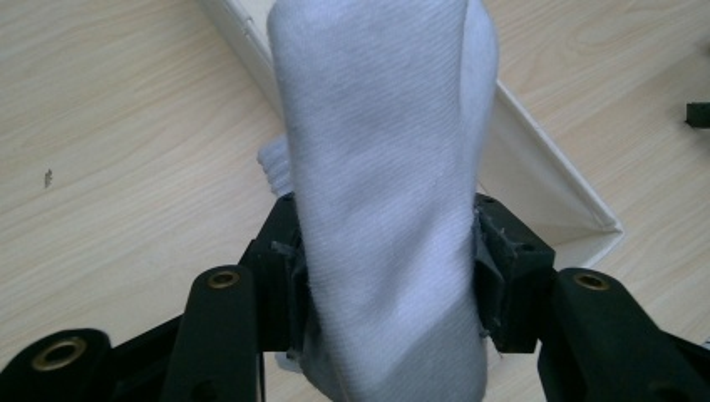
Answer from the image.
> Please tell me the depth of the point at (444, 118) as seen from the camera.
7 cm from the camera.
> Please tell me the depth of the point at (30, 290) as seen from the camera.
27 cm from the camera.
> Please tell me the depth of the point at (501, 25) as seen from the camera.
35 cm from the camera.
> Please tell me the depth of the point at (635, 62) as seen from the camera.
35 cm from the camera.
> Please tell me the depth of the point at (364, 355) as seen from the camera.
7 cm from the camera.
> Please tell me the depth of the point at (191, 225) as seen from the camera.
29 cm from the camera.
